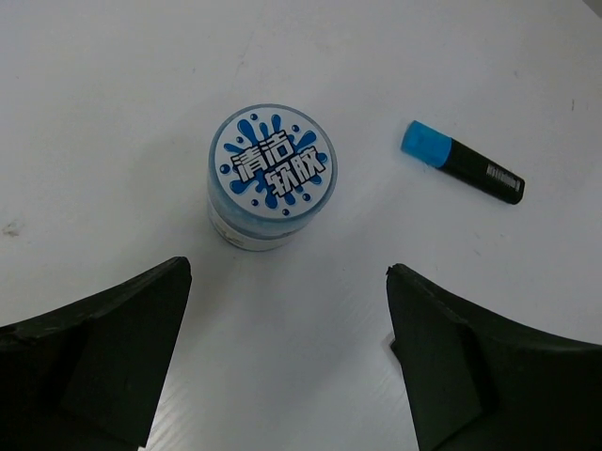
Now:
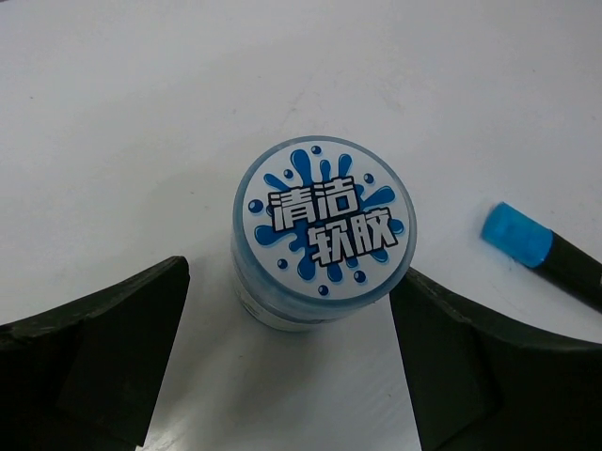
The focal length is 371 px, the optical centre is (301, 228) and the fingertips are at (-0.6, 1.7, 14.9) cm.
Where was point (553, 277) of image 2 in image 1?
[455, 173]
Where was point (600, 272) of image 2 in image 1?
[487, 164]
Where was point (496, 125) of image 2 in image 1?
[408, 56]
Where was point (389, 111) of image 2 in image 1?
[321, 54]
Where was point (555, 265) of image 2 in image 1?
[454, 163]
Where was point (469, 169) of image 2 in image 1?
[389, 96]
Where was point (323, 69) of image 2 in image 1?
[261, 23]
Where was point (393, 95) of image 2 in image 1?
[323, 39]
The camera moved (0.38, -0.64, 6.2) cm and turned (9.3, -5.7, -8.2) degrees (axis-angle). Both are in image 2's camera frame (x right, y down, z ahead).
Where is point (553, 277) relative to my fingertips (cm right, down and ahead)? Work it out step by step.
In image 1: (455, 173)
Lens distortion: small
With the camera's turn undone = (455, 173) rotated by (-9.3, 5.7, 8.2) degrees = (501, 258)
Parallax in x = 501 − 553 = -52 px
Pixels from centre = 501 − 301 = 200 px
Depth = (focal length × move right − pixels from centre × move ahead) / parallax = (371 × 0.38 − 200 × 6.2) / (-52) = (140.98 − 1240) / (-52) = -1099.02 / (-52) = 21.1 cm
Right of the camera ≈ 14.5 cm
Down from the camera ≈ 2.8 cm
Offset = (right, down, depth) − fingertips = (14.5, 2.8, 21.1) − (-0.6, 1.7, 14.9) = (15.1, 1.1, 6.2) cm
Between the fingers? no
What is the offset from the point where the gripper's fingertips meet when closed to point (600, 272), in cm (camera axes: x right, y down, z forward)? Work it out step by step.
In image 1: (487, 164)
Lens distortion: small
With the camera's turn undone = (487, 164) rotated by (-9.3, 5.7, 8.2) degrees = (537, 254)
Parallax in x = 537 − 600 = -63 px
Pixels from centre = 537 − 301 = 236 px
Depth = (focal length × move right − pixels from centre × move ahead) / parallax = (371 × 0.38 − 236 × 6.2) / (-63) = (140.98 − 1463.2) / (-63) = -1322.22 / (-63) = 21.0 cm
Right of the camera ≈ 17.2 cm
Down from the camera ≈ 2.5 cm
Offset = (right, down, depth) − fingertips = (17.2, 2.5, 21.0) − (-0.6, 1.7, 14.9) = (17.8, 0.8, 6.1) cm
Between the fingers? no
